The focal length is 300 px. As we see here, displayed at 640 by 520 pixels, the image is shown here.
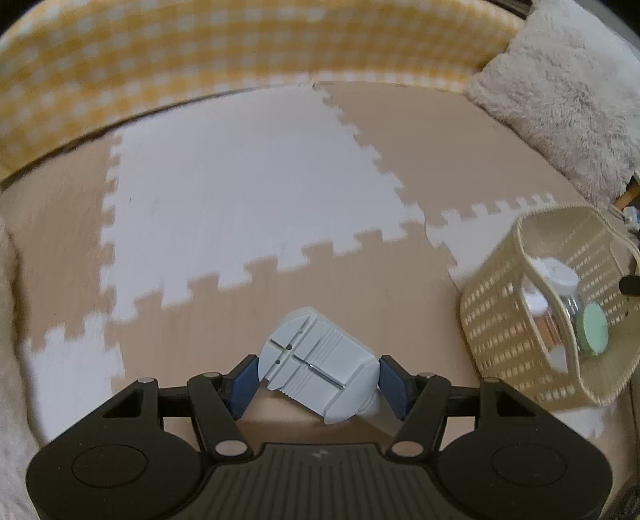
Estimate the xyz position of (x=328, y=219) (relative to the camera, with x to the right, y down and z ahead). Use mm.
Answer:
(8, -63, 254)

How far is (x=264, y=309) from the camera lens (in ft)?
0.69

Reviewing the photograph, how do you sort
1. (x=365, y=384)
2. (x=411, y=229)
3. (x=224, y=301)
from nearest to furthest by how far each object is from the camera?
(x=365, y=384), (x=224, y=301), (x=411, y=229)

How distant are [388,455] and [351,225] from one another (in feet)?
0.71

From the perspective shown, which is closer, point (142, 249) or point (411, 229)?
point (142, 249)

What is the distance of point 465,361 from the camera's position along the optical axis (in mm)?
211

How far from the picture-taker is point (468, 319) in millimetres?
206

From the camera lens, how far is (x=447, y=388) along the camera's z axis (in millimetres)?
90

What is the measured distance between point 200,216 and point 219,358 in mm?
127

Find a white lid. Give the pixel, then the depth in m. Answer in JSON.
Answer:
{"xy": [560, 274], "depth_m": 0.218}

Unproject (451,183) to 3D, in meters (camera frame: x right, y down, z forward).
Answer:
(0.152, -0.124, 0.302)

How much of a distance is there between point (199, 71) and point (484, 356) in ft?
1.45

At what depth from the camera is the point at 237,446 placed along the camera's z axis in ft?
0.20

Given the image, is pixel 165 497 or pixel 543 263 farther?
pixel 543 263

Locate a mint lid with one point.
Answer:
(596,322)

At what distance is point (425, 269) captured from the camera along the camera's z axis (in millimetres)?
243

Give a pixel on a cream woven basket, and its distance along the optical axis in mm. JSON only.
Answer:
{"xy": [496, 320], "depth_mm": 171}

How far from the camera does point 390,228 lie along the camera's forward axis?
258 millimetres

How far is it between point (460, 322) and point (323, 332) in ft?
0.45

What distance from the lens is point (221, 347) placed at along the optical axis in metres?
0.20
